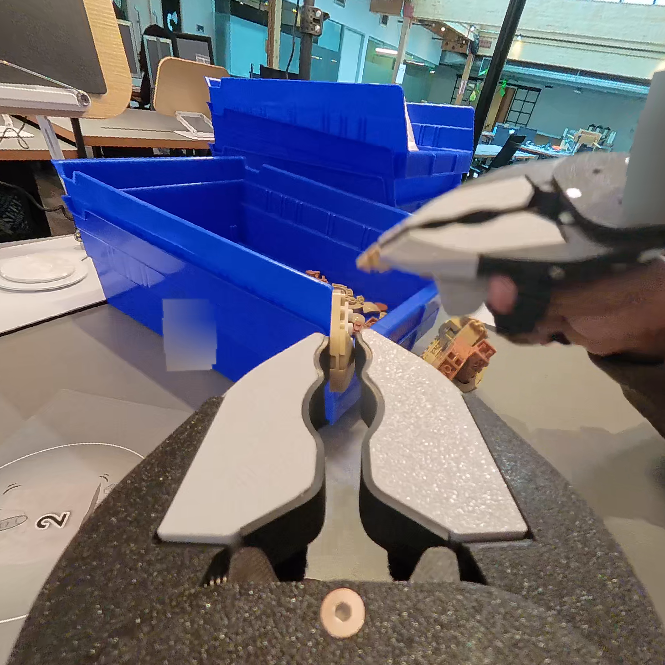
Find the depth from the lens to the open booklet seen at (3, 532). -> The camera is 185 mm from the open booklet seen at (3, 532).
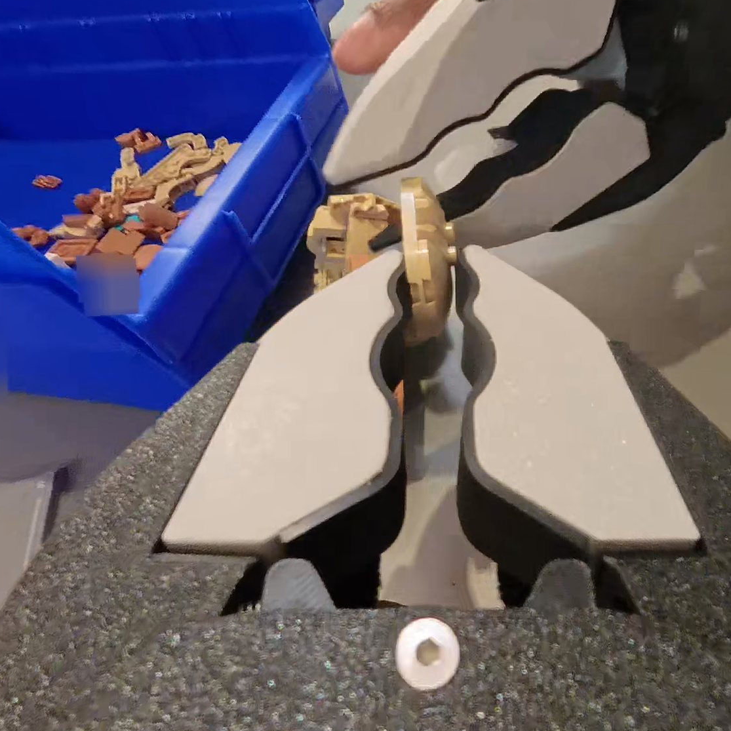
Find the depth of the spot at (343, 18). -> The camera is 507 mm from the spot at (343, 18).
